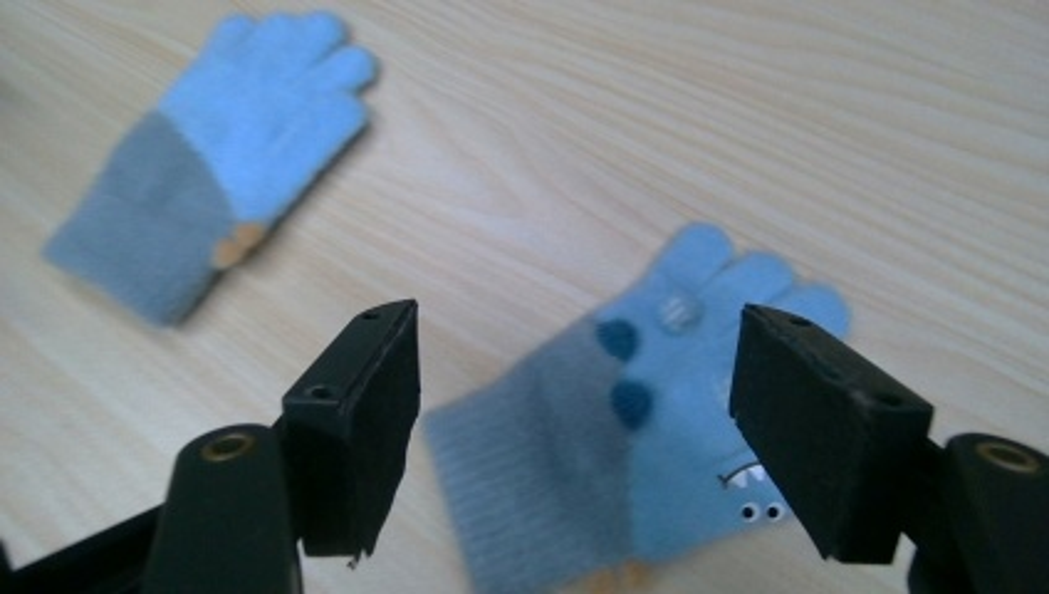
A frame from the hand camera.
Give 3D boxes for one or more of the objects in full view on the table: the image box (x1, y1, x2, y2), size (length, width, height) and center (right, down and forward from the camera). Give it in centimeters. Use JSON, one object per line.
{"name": "blue gray glove", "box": [45, 12, 374, 324], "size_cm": [13.3, 7.6, 1.7], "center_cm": [-10.6, -5.4, 19.8]}

